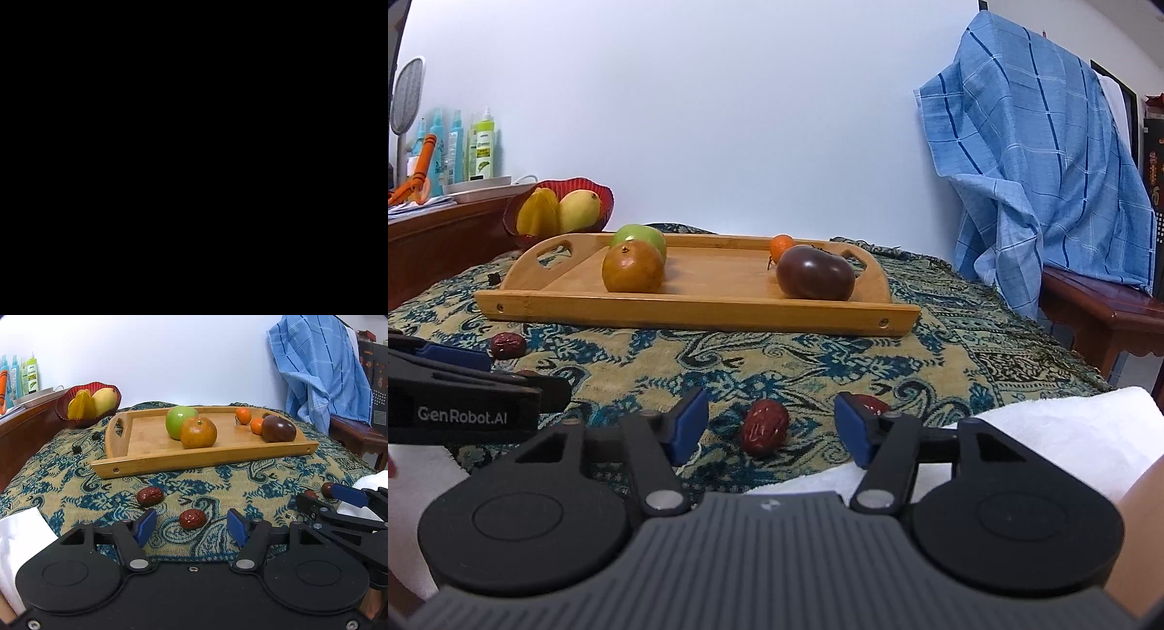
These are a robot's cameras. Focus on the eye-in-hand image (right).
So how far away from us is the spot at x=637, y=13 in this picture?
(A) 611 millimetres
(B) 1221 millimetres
(A)
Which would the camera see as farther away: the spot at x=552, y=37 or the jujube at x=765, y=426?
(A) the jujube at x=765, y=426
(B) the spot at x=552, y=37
(B)
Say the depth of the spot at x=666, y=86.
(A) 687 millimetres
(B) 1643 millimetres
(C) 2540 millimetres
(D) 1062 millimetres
(A)
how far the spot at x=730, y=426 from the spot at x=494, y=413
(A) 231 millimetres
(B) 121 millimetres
(B)
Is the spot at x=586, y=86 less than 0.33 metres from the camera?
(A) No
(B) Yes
(A)
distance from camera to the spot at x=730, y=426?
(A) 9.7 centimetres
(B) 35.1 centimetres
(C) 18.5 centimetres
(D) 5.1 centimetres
(C)
